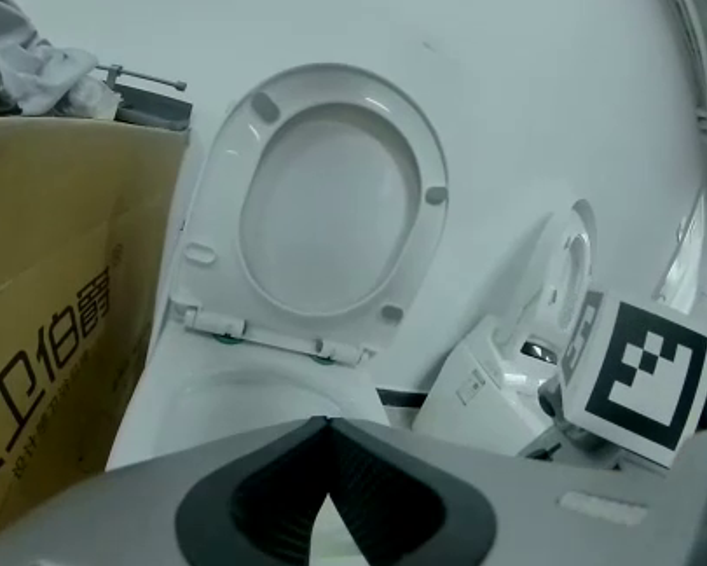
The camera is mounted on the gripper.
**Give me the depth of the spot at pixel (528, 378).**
I'd say 67.9 cm.

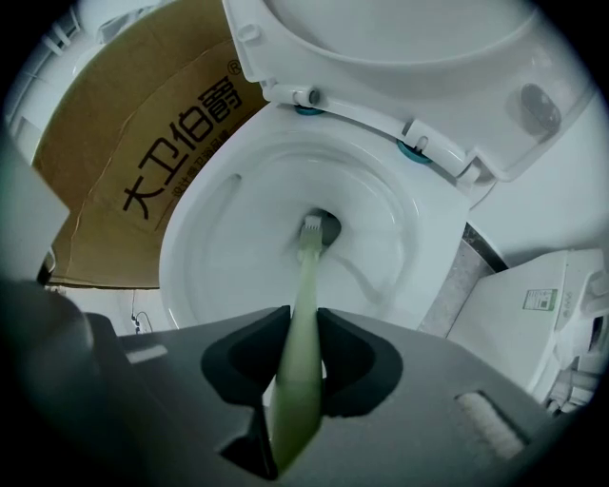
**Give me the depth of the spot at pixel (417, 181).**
I'd say 13.1 cm.

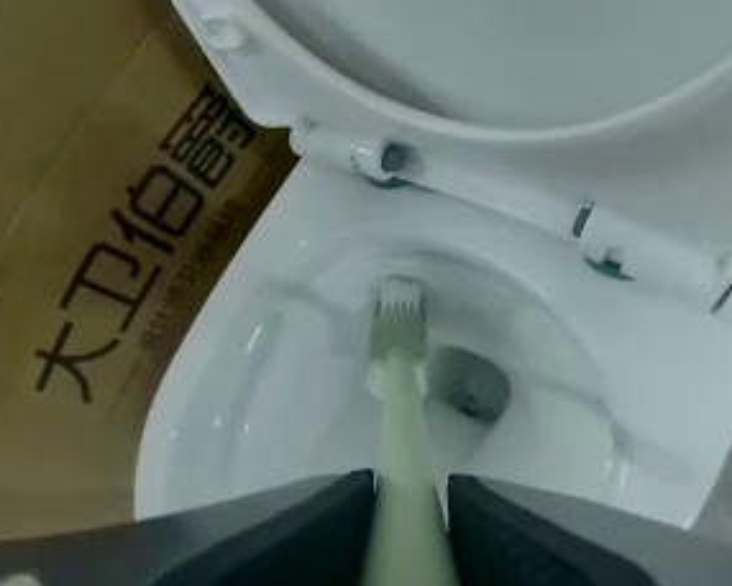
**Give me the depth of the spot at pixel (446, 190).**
I'd say 23.1 cm.

